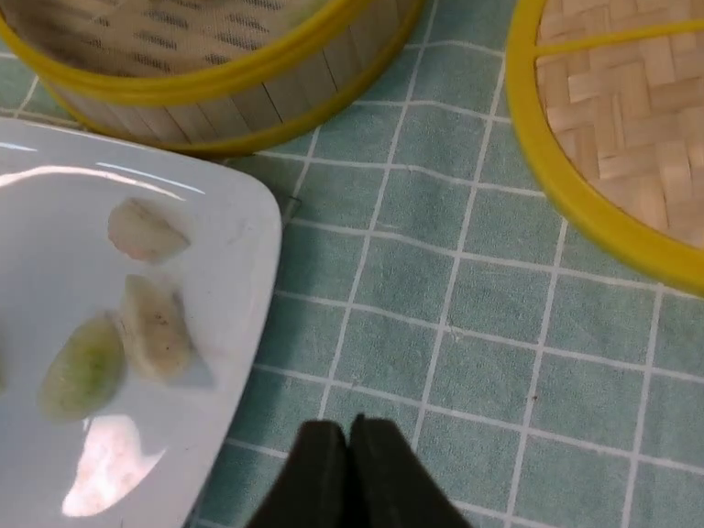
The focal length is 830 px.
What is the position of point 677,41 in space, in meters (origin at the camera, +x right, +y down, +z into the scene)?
(0.154, -0.106, 0.404)

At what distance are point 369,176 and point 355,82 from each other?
0.054 meters

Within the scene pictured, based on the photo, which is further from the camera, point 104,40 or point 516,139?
point 104,40

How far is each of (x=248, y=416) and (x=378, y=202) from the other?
0.129 m

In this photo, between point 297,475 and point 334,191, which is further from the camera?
point 334,191

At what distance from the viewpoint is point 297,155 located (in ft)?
1.509

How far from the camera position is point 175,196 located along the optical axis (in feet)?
1.502

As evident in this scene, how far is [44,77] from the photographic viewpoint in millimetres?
441

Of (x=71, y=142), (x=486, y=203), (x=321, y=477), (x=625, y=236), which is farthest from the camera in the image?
(x=71, y=142)

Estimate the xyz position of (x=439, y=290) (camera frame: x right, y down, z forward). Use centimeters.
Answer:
(4.3, 1.3, 41.5)

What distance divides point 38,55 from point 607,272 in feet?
1.016

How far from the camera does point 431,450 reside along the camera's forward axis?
1.272 feet

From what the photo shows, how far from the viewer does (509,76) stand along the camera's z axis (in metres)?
0.435

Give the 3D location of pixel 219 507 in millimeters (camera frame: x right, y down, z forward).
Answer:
(-64, 117, 398)

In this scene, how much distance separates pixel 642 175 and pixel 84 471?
1.007ft

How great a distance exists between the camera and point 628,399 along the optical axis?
0.378 m

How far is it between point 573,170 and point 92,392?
0.862 feet

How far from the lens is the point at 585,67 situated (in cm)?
41.9

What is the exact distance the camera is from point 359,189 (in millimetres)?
442

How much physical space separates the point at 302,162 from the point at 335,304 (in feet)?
0.284

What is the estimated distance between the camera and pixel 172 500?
1.294ft

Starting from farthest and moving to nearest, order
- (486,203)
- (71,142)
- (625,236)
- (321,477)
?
(71,142), (486,203), (625,236), (321,477)

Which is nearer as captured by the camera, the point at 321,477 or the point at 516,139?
the point at 321,477
